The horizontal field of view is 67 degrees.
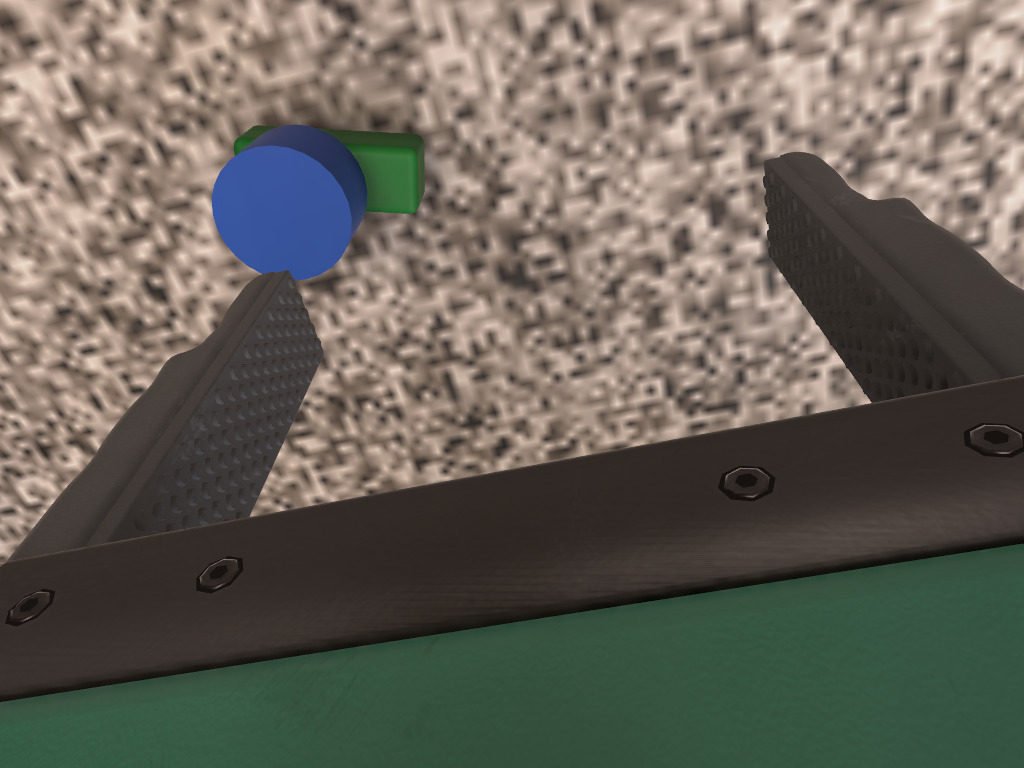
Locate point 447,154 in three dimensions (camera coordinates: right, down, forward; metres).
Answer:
(-0.030, -0.107, 0.362)

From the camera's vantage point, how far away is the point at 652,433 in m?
0.44

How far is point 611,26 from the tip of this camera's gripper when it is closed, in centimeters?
19.8

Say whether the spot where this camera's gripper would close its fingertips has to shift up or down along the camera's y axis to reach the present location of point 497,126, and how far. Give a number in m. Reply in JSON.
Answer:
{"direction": "up", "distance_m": 0.089}

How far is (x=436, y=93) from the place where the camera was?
0.35 meters

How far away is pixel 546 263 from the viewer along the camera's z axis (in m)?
0.39

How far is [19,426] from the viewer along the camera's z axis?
449mm

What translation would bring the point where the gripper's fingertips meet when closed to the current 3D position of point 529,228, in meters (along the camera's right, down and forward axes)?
(0.005, -0.048, 0.196)

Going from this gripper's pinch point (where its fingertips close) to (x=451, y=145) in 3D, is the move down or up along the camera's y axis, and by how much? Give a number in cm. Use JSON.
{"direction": "up", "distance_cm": 8.2}

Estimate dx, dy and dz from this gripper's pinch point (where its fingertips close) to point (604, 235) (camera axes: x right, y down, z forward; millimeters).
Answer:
(42, -44, 197)

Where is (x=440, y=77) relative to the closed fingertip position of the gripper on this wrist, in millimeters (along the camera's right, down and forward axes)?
(-35, -108, 161)

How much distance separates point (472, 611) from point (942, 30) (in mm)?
367

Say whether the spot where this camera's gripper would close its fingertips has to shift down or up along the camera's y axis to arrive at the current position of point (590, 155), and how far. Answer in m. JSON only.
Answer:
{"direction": "up", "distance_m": 0.078}

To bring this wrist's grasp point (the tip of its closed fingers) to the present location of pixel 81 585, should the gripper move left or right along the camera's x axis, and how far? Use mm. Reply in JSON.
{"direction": "left", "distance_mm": 48}

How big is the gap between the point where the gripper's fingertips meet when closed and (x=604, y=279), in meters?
0.21

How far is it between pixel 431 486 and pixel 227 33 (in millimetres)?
326

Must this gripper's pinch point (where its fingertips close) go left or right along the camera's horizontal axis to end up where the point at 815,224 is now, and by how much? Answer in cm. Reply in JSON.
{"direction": "right", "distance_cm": 5.1}

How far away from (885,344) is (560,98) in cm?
26.6

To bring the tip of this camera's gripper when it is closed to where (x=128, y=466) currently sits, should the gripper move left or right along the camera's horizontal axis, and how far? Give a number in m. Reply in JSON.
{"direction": "left", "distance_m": 0.063}

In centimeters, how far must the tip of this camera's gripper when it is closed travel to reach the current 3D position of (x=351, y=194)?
15.5
